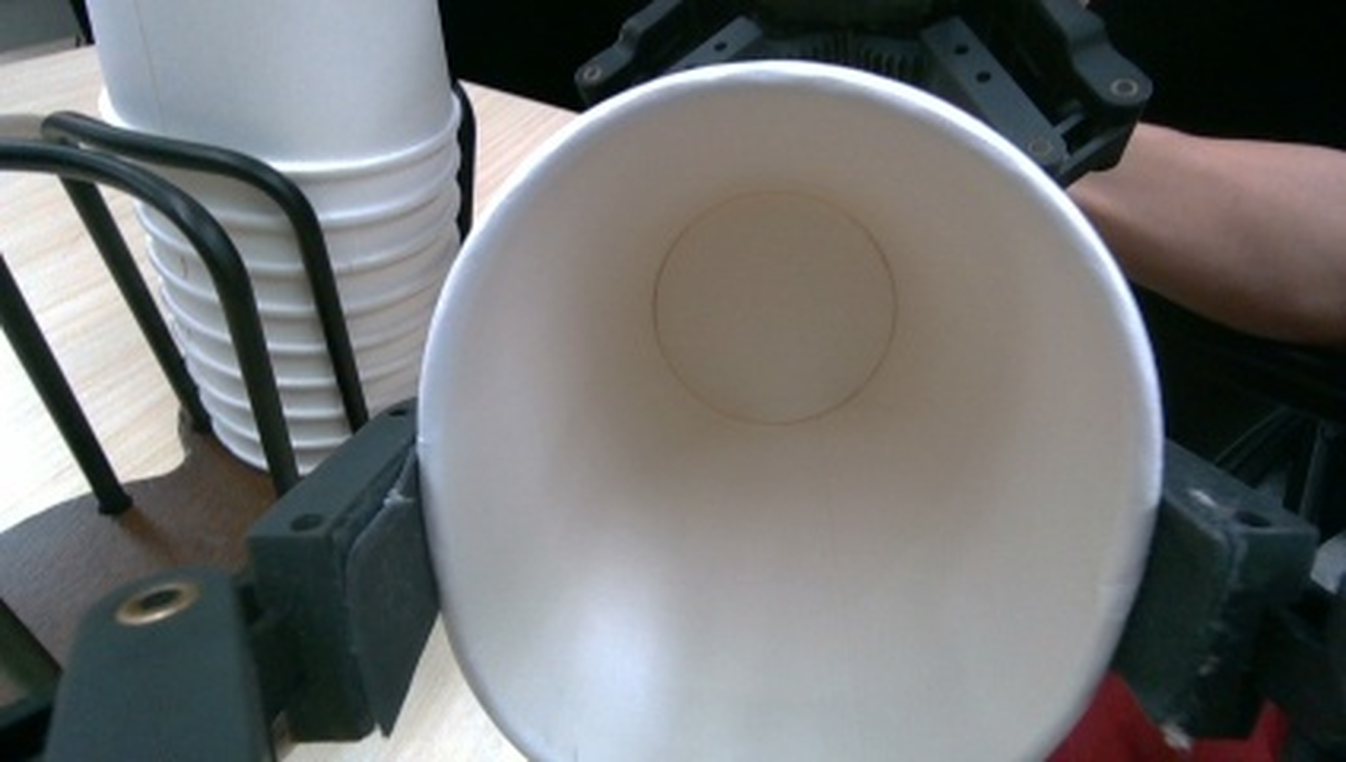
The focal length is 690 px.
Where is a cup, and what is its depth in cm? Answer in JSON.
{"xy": [779, 442], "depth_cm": 16.4}
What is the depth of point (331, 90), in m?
0.16
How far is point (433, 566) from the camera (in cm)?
7.9
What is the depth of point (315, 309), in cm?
18.8
